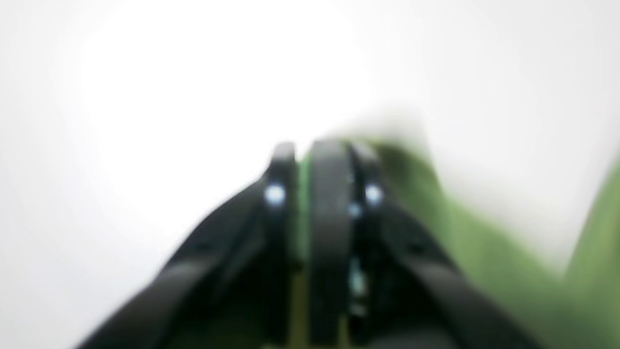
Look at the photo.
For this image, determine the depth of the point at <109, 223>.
Roughly 17.3 centimeters.
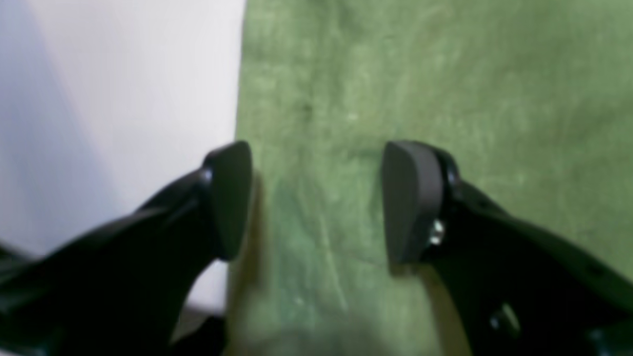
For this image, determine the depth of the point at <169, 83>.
Roughly 13.8 centimeters.
